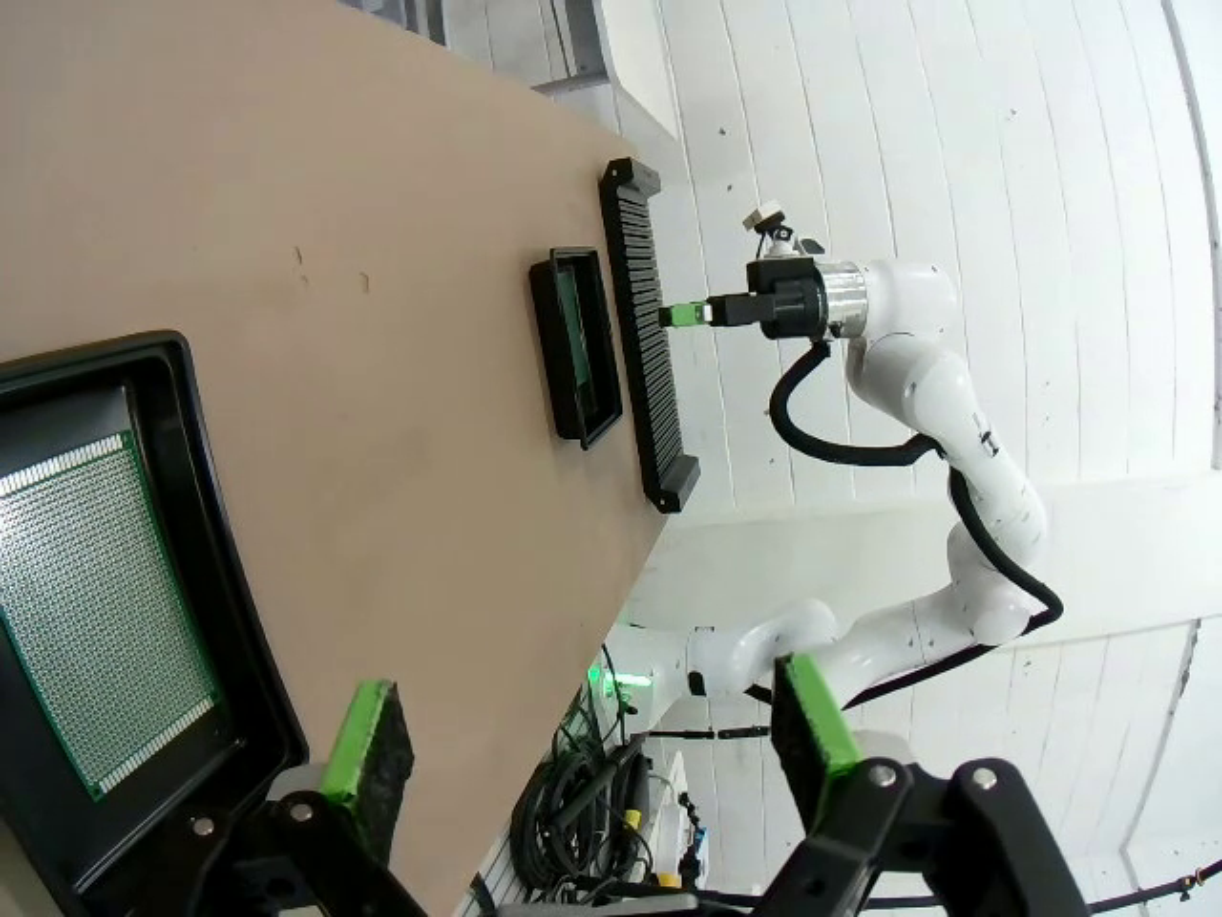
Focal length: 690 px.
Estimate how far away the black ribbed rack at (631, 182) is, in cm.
92.7
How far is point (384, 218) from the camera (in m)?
0.396
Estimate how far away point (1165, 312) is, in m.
1.640
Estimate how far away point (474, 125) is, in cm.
51.2
